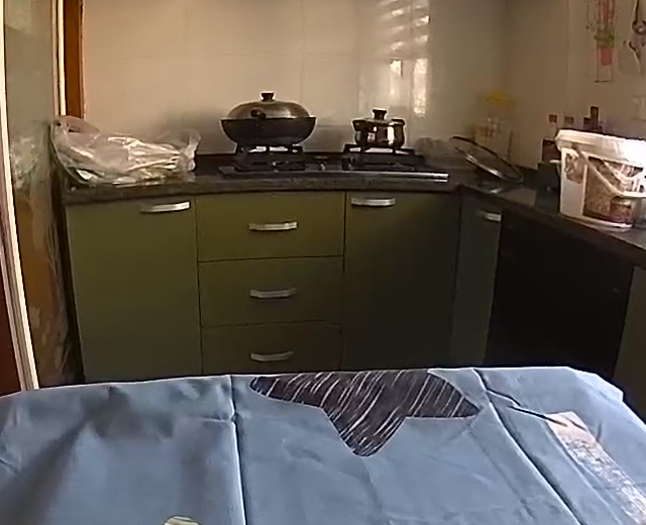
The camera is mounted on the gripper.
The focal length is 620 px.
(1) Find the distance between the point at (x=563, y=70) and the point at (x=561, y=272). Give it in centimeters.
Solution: It's about 107.2 cm.
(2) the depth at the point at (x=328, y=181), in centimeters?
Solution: Roughly 196.2 cm.
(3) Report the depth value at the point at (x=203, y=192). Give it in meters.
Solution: Looks like 1.878 m.
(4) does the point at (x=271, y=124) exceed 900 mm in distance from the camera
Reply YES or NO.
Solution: YES
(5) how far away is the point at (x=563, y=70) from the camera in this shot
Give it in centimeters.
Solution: It's 217.8 cm away.
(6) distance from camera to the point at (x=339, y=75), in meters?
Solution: 2.415 m from the camera.
